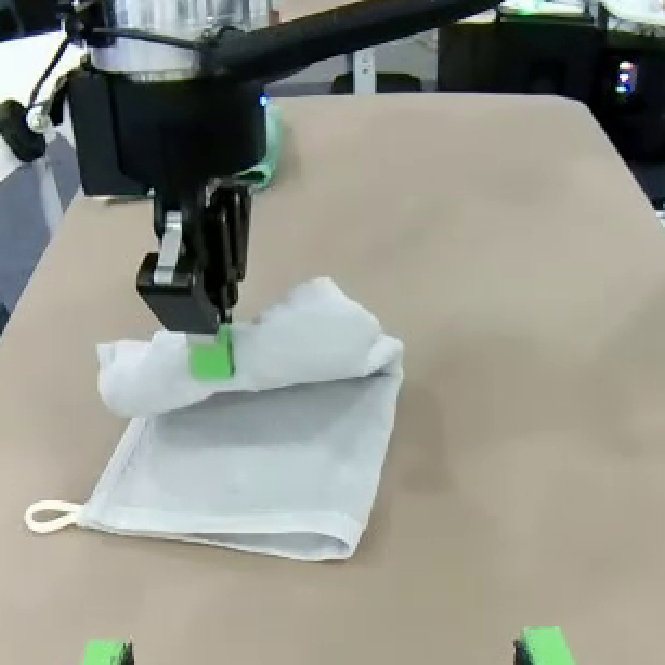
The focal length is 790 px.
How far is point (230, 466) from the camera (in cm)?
50.4
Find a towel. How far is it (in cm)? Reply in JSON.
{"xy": [263, 462], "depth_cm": 50.4}
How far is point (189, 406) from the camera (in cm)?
54.5
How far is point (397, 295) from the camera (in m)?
0.622
